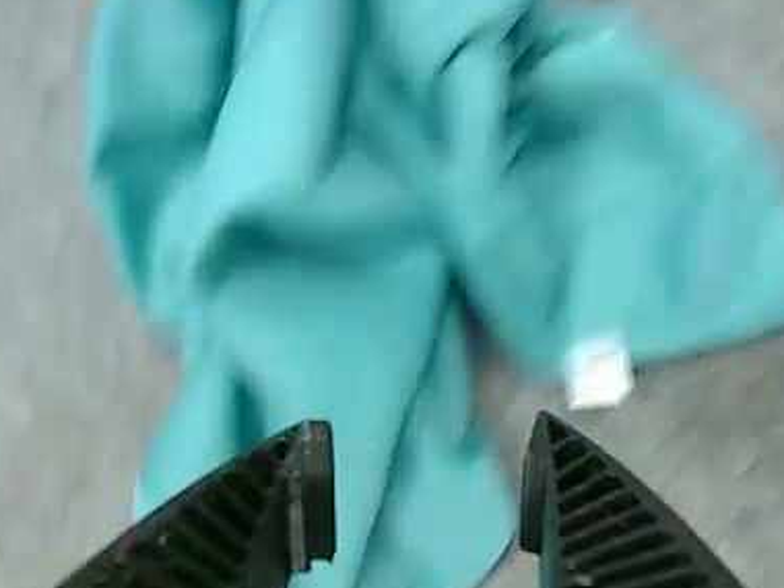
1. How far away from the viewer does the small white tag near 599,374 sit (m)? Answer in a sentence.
I'd estimate 0.250 meters.
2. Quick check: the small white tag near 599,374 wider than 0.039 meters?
Nope
